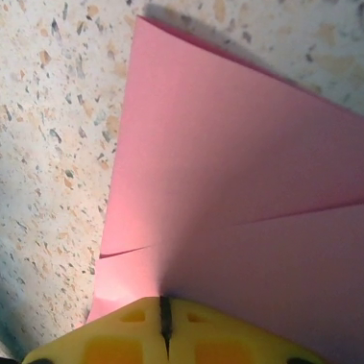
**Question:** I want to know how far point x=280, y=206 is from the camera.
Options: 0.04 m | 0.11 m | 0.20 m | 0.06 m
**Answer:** 0.06 m

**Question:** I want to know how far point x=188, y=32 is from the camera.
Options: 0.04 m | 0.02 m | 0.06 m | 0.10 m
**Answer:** 0.06 m

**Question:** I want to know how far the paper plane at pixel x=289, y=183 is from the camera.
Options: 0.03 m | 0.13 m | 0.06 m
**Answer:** 0.06 m

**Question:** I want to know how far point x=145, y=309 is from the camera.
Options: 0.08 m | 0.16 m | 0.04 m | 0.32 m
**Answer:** 0.08 m

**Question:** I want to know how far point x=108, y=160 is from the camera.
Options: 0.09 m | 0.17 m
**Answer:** 0.09 m

